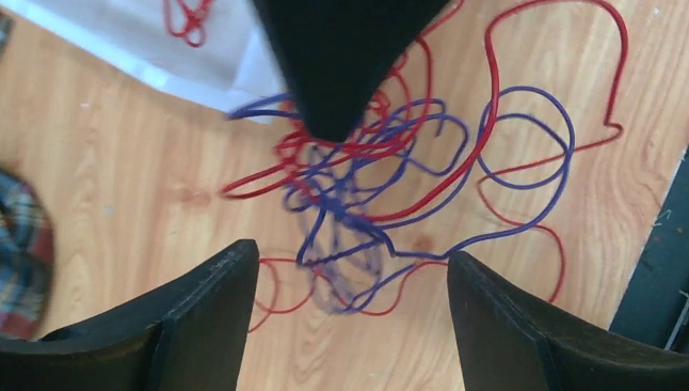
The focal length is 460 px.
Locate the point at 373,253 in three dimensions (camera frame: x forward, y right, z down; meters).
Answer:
(0.298, 0.019, 0.038)

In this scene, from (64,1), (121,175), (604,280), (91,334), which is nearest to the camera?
(91,334)

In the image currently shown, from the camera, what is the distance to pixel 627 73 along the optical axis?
0.24 m

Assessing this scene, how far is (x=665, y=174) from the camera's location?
0.788ft

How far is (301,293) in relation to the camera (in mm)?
318

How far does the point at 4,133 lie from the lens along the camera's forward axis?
39.1 centimetres

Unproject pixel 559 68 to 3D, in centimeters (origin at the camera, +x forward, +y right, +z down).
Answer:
(25.2, 11.9, -7.0)

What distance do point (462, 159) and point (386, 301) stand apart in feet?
0.34

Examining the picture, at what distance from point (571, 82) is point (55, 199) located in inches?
15.37

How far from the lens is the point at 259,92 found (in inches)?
10.63

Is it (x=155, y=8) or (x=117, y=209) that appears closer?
(x=155, y=8)

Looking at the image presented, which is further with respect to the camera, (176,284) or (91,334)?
(176,284)

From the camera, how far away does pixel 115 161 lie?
0.36m

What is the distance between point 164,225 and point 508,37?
270 millimetres

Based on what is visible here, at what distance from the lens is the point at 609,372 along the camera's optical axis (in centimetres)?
5.4

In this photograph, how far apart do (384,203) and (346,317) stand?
0.271 feet

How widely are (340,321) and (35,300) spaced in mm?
261

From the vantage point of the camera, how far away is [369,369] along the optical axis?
308 millimetres

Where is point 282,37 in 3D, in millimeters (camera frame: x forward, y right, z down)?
(92, -12, -31)

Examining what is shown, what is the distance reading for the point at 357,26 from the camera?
97mm

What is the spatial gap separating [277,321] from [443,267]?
0.408 ft

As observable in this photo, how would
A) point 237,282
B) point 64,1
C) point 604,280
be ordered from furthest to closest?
1. point 64,1
2. point 604,280
3. point 237,282

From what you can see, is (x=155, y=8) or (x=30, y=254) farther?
(x=30, y=254)
